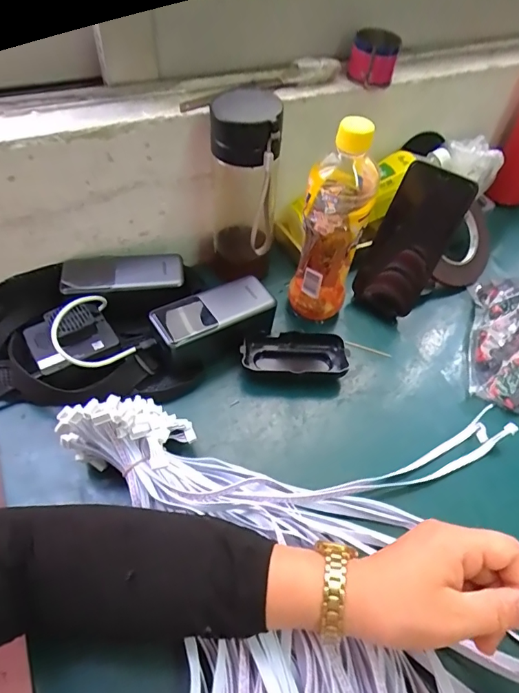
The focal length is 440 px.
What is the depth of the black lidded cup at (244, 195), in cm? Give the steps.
Opposite edges: (246, 88), (242, 277)
True span ≈ 20.4 cm
Span in pixels = √((246 - 242)² + (277 - 88)²) = 189 px
Depth = focal length × true span / span in pixels = 440 × 20.4 / 189 = 47.5 cm
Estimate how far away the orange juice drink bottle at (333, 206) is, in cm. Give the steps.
Opposite edges: (360, 115), (306, 319)
True span ≈ 20.9 cm
Span in pixels = √((360 - 306)² + (319 - 115)²) = 211 px
Depth = focal length × true span / span in pixels = 440 × 20.9 / 211 = 43.6 cm
